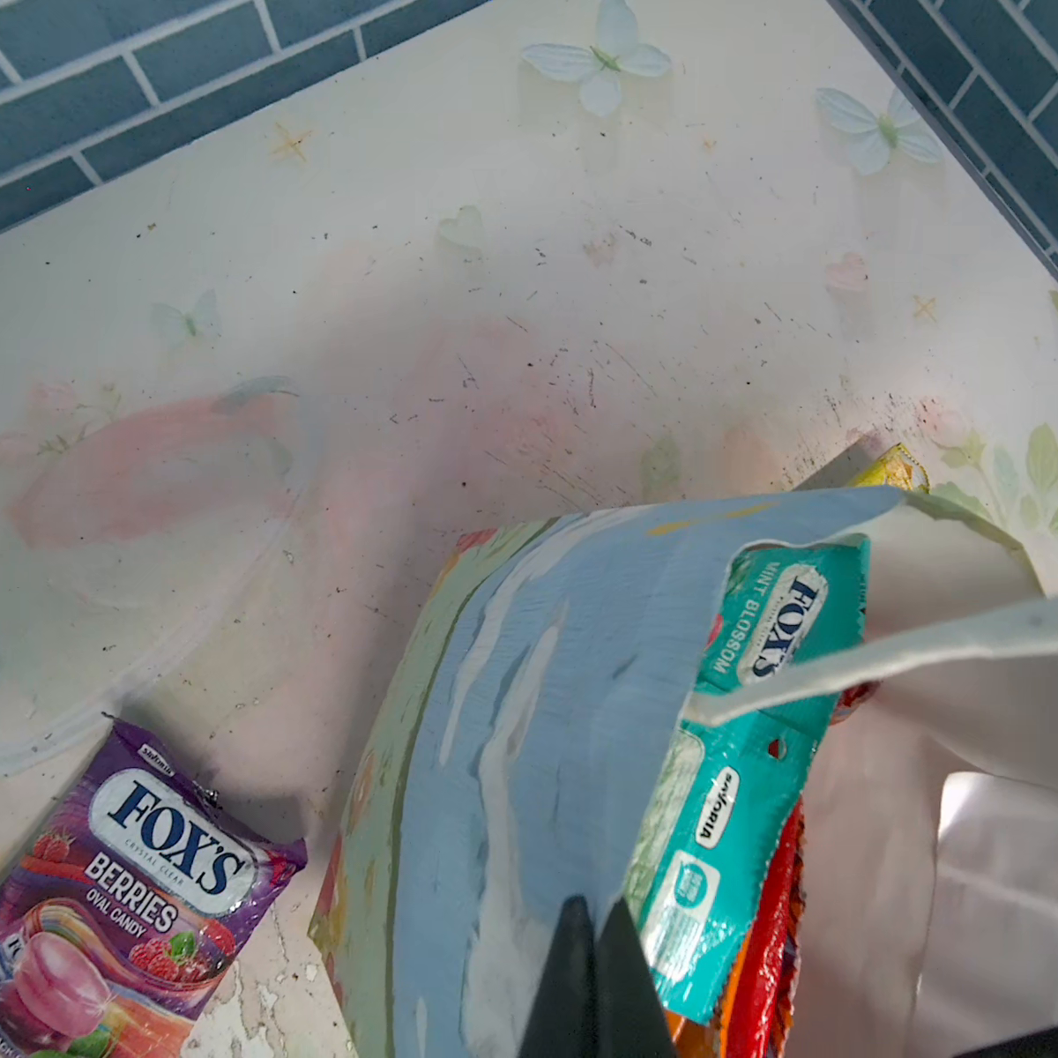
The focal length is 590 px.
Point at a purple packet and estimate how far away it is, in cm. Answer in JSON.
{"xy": [86, 964], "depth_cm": 29.7}
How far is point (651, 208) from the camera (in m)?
0.449
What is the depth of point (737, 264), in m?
0.449
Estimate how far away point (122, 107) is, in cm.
39.6
